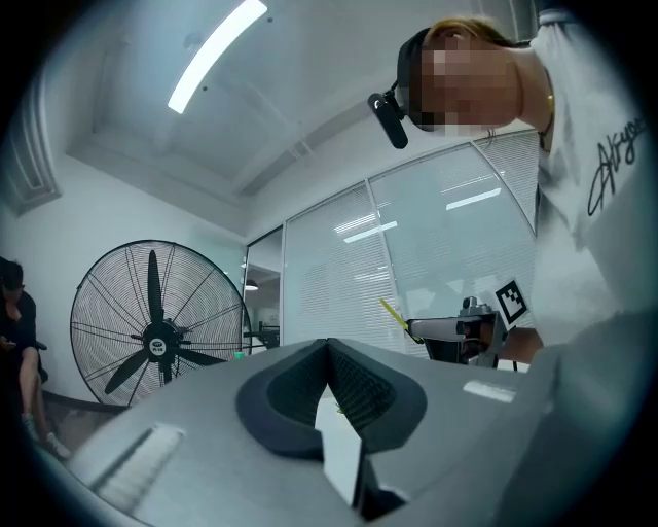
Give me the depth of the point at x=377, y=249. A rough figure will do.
1.2 metres
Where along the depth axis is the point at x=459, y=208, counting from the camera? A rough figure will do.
0.9 metres
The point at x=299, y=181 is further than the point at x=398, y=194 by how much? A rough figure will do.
0.9 metres
